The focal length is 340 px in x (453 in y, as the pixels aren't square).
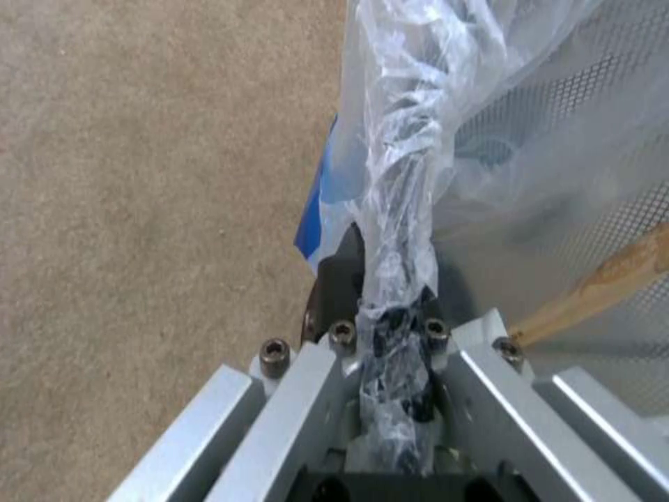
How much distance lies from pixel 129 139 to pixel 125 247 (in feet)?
0.34

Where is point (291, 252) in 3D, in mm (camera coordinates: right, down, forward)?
(-51, -1, 393)

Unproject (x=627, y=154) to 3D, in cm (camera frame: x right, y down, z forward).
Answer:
(15.6, -4.0, 17.9)

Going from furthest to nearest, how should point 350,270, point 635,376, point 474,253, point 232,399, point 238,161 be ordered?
1. point 238,161
2. point 474,253
3. point 635,376
4. point 350,270
5. point 232,399

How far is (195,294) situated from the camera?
35.6 centimetres

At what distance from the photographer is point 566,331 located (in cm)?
21.9

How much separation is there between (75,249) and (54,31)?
0.730 ft

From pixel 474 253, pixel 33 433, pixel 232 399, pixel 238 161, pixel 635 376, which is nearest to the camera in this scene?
pixel 232 399

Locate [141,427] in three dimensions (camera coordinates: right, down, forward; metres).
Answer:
(-0.181, 0.121, 0.311)

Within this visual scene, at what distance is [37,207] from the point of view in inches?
13.59

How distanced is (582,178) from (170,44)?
1.526ft

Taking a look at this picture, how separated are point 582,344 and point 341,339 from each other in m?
0.20

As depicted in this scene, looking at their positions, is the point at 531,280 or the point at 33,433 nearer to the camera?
the point at 531,280

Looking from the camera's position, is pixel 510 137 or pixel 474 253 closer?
pixel 510 137

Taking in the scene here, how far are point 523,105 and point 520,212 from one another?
58mm

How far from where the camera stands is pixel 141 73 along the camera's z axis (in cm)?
41.5

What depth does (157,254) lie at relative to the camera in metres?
0.36

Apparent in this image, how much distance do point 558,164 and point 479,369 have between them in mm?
163

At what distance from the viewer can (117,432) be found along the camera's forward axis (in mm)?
306

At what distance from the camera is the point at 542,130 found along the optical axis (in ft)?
0.63

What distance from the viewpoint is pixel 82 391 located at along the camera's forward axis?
0.31 metres

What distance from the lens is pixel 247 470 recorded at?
0.202 feet

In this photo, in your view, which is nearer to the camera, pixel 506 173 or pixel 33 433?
pixel 506 173
